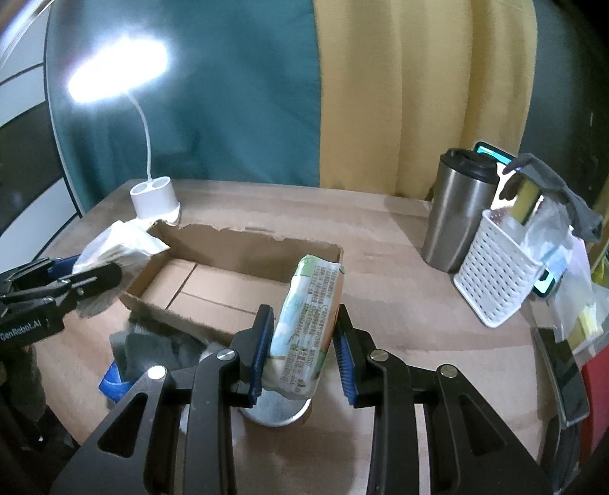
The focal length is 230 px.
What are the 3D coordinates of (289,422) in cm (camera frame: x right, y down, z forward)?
(-0.9, 11.6, 12.4)

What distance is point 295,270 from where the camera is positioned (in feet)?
0.899

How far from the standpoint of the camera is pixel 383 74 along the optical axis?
293 millimetres

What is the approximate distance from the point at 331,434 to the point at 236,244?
23.1 centimetres

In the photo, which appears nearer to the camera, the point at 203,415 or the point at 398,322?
the point at 203,415

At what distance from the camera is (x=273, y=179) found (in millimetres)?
513

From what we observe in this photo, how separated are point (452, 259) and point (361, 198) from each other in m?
0.240

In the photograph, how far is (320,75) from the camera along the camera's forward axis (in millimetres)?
330

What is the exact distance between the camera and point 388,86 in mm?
305

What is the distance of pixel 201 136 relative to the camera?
45.6cm

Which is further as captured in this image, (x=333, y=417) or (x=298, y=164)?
(x=298, y=164)

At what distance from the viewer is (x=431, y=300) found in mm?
265

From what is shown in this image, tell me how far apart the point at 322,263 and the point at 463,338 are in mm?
233

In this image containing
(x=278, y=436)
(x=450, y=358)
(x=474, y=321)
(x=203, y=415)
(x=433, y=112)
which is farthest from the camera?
(x=433, y=112)

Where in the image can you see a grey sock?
[152, 346]

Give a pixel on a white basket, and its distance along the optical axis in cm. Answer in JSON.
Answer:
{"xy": [499, 273], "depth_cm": 19.7}

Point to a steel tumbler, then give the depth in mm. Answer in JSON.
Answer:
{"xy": [462, 221], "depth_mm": 242}

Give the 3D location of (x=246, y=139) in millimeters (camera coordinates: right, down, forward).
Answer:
(-120, -230, 448)

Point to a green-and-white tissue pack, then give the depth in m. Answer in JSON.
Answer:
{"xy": [308, 324], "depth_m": 0.094}

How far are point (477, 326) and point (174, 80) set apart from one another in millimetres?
699

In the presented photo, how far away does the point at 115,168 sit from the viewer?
0.530m
